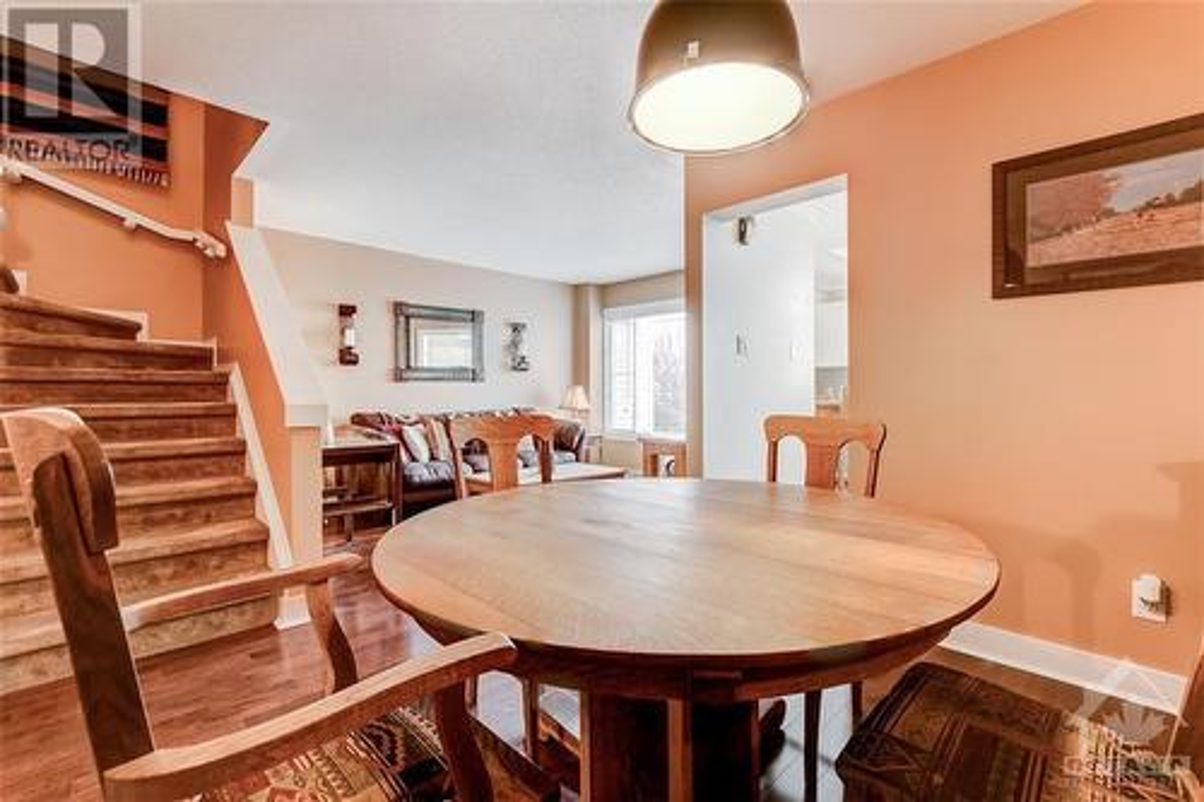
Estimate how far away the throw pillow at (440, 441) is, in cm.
499.6
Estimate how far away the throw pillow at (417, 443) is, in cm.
490.2
